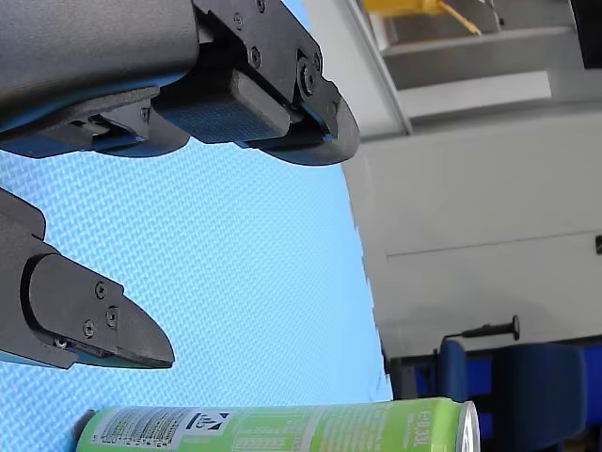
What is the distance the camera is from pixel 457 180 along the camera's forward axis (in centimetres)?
232.5

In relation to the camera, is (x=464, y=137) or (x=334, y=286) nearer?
(x=334, y=286)

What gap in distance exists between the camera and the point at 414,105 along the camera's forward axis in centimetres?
247.2

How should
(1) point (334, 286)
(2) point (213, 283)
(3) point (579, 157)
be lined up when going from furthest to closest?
(3) point (579, 157)
(1) point (334, 286)
(2) point (213, 283)

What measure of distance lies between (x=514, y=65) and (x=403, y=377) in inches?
52.32

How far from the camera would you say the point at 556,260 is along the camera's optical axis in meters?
2.256

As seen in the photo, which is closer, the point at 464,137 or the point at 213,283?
the point at 213,283

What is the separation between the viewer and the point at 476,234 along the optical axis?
2346 millimetres

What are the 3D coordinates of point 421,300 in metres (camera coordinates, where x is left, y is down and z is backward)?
(-0.666, 0.172, -2.486)

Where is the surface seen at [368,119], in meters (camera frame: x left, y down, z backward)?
(-0.433, -0.537, -2.384)

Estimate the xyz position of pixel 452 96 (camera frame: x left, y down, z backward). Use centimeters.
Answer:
(-80.3, -65.9, -240.5)

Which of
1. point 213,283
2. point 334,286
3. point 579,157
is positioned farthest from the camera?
point 579,157

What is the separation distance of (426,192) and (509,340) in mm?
687

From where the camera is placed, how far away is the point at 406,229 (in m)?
2.438

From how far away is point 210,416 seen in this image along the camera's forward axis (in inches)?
8.27

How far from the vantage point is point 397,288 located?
2511 millimetres

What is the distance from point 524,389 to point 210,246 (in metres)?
2.121

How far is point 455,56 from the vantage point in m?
2.305

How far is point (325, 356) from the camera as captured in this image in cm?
49.8

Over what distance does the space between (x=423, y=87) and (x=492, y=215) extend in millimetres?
590

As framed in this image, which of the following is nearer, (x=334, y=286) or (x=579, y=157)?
(x=334, y=286)

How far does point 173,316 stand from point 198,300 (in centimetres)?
2.8

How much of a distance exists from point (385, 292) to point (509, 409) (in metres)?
0.721
